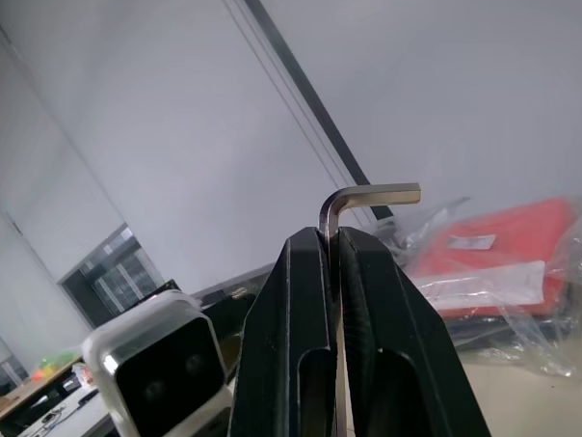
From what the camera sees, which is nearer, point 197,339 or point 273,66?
point 197,339

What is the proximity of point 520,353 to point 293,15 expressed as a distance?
3.045ft

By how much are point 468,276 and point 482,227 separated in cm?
12.3

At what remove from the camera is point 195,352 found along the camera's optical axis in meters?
0.15

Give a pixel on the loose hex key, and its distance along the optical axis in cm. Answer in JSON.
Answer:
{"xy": [356, 200], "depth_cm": 10.3}

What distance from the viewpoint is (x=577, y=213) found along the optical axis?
0.43m

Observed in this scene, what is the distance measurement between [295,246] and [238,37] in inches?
45.38

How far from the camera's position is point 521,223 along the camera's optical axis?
466 millimetres

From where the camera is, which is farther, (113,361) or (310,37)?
(310,37)

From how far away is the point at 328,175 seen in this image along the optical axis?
1.14 metres

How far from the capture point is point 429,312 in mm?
67

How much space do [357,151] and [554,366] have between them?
786 millimetres

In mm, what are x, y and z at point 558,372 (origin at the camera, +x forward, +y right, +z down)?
(310, 219, 126)

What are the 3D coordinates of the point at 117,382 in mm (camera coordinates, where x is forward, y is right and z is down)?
(130, -60, 56)

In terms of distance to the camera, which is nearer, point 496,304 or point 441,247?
point 496,304

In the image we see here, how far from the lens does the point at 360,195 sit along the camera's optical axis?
0.338 ft

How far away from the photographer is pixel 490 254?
432 mm

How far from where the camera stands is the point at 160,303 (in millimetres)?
156
